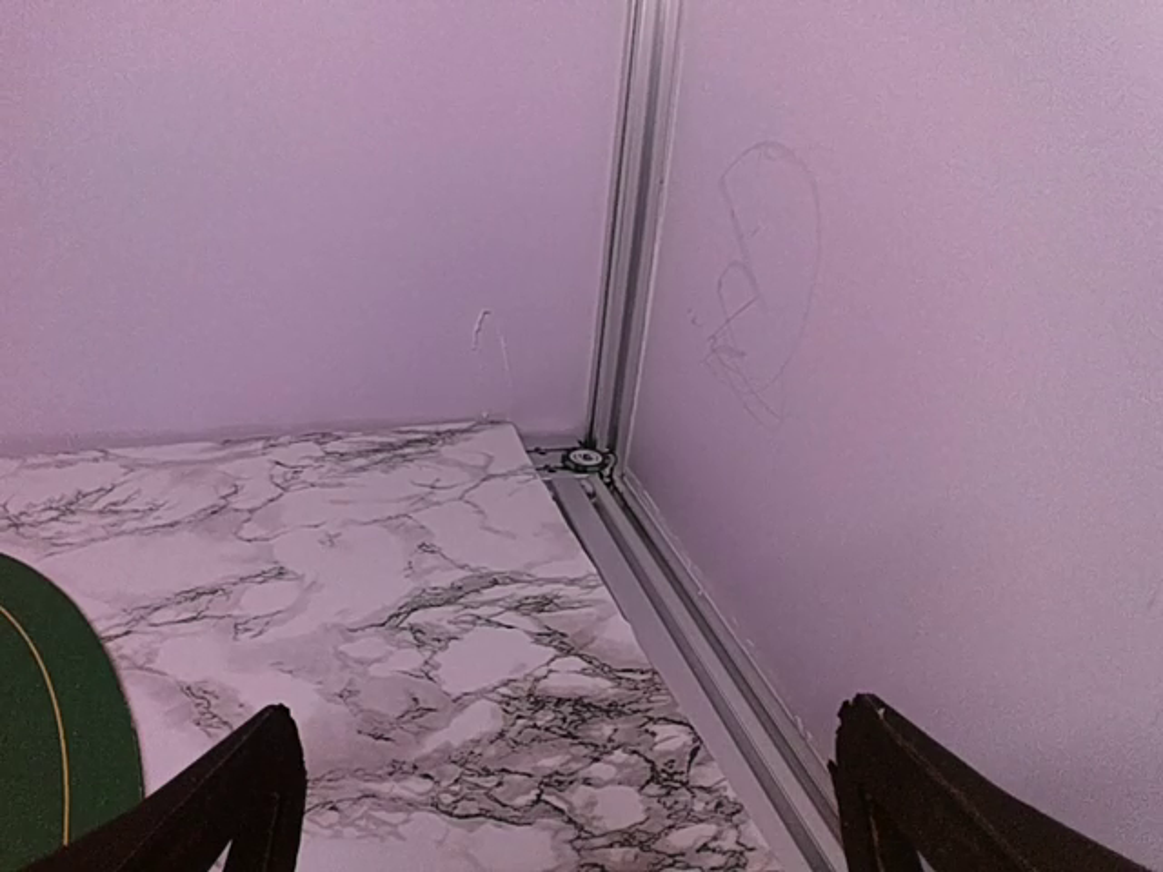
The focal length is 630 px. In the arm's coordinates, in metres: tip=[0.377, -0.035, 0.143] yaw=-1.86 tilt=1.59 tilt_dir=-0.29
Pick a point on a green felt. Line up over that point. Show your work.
Green felt: at (42, 625)
Going straight down, the gripper lands: below the image
Gap right in the image ≈ -0.272 m
Gap up in the image ≈ 0.116 m
Image right, in the arm's axes = (cos(yaw), sin(yaw)) = (cos(-1.86), sin(-1.86)) = (-0.285, -0.958)
Image up, in the arm's axes = (-sin(yaw), cos(yaw)) = (0.958, -0.285)
Move = gap right * image right + gap up * image up = -0.272 * (-0.285, -0.958) + 0.116 * (0.958, -0.285) = (0.189, 0.228) m
New position = tip + move = (0.377, -0.035) + (0.189, 0.228) = (0.566, 0.193) m
Distance to move = sqrt(0.189^2 + 0.228^2) = 0.296 m
Already lined up (within 0.02 m)? 0.296 >= 0.02, so no
